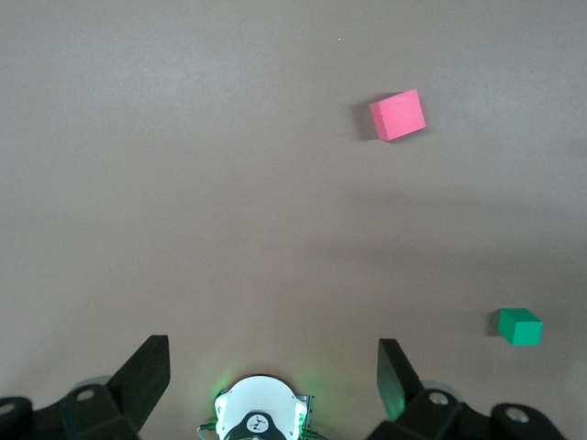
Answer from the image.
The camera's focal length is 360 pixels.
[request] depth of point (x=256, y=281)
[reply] Approximately 66.6 cm
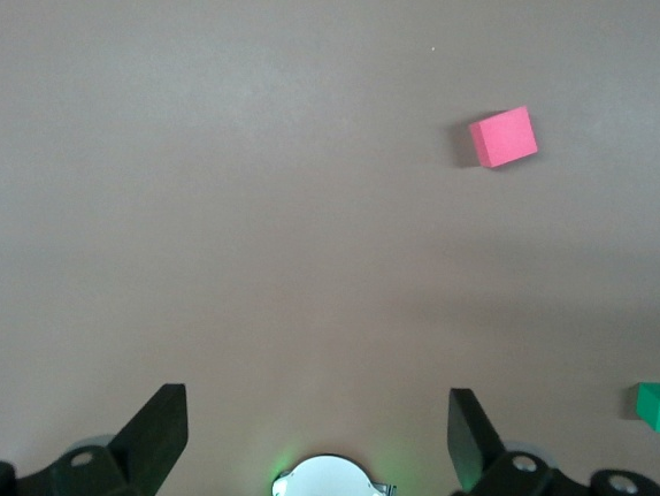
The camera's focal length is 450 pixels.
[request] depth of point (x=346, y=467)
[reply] Approximately 71.3 cm
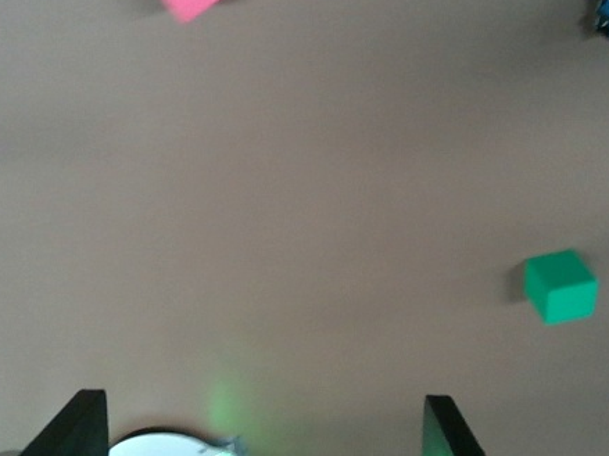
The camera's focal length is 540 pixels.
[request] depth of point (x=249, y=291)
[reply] Approximately 54.1 cm
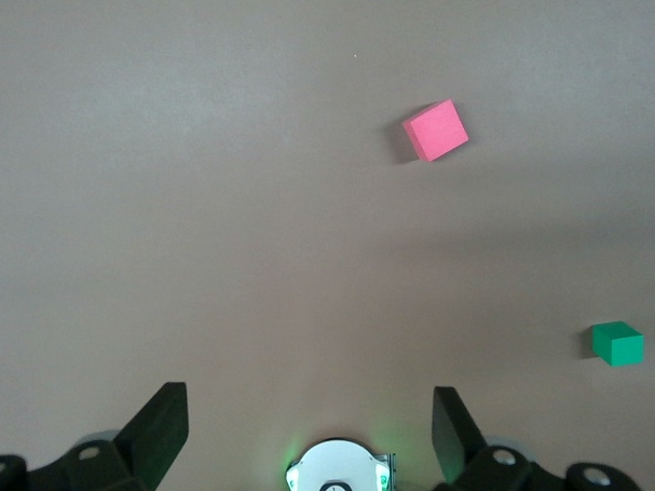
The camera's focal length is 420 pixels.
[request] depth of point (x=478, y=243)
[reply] Approximately 64.6 cm
